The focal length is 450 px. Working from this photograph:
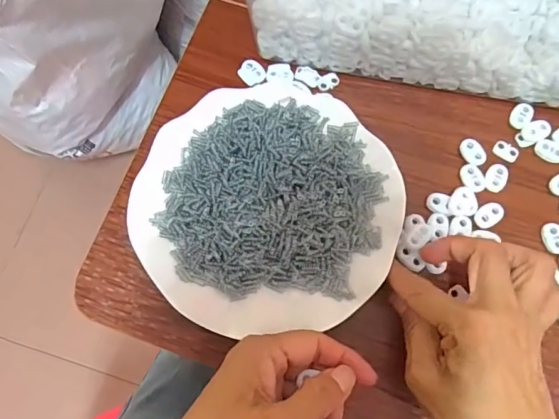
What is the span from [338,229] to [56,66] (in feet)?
1.583

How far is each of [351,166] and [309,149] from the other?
33 millimetres

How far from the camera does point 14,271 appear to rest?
3.013 ft

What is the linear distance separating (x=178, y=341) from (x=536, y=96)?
13.01 inches

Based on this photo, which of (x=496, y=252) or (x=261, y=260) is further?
(x=261, y=260)

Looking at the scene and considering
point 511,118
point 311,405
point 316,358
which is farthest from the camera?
point 511,118

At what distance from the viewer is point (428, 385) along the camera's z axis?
0.888 ft

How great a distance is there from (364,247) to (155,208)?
15.1 cm

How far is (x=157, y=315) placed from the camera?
1.048ft

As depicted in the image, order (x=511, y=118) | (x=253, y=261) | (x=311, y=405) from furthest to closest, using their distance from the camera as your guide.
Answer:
(x=511, y=118) → (x=253, y=261) → (x=311, y=405)

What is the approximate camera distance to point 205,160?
13.04 inches

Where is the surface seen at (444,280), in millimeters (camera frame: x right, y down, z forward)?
(119, 51, 329)

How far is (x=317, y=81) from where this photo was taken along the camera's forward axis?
1.218 ft

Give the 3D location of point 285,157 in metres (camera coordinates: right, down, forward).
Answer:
(0.005, -0.038, 0.331)

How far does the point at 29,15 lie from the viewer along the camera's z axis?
0.504 m

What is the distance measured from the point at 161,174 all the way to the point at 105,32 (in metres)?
0.401

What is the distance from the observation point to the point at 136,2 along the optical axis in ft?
2.097

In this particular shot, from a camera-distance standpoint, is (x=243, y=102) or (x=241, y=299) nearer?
(x=241, y=299)

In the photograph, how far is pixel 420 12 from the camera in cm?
32.7

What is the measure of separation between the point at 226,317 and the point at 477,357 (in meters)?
0.152

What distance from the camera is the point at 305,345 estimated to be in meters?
0.276

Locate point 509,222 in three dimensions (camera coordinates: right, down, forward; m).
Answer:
(0.171, 0.010, 0.339)

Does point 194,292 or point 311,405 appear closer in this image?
point 311,405
